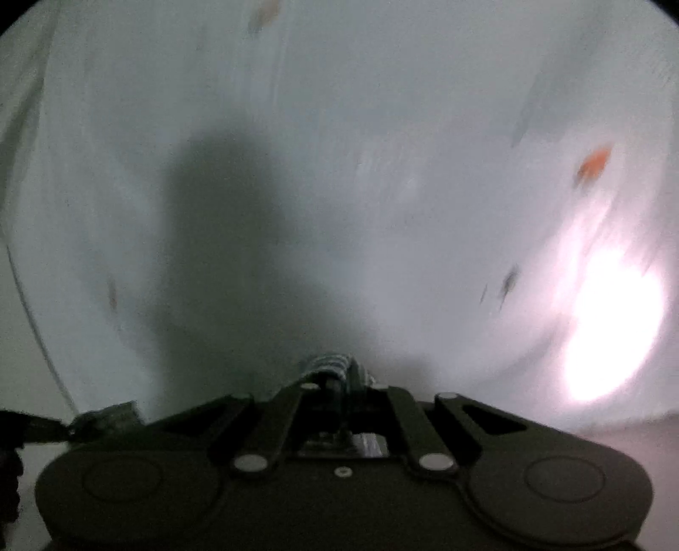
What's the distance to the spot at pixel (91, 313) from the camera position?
48.8 centimeters

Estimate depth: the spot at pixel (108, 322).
48.6 centimeters

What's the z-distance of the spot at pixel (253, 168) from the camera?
32.6 centimeters

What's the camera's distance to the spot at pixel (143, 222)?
39.4 centimeters

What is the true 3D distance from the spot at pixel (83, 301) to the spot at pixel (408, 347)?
62.9 centimeters

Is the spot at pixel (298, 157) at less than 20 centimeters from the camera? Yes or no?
No

